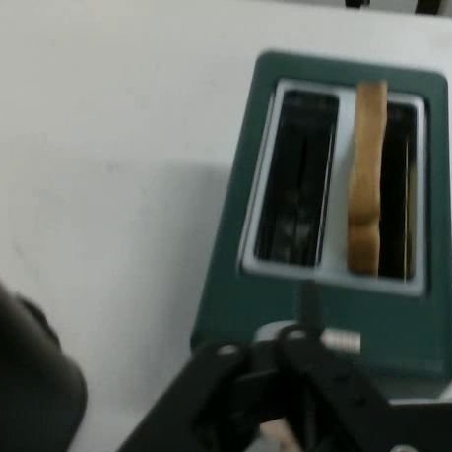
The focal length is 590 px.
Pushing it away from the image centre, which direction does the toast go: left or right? right
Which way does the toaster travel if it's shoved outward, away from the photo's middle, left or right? right
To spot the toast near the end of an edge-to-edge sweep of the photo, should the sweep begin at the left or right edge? left
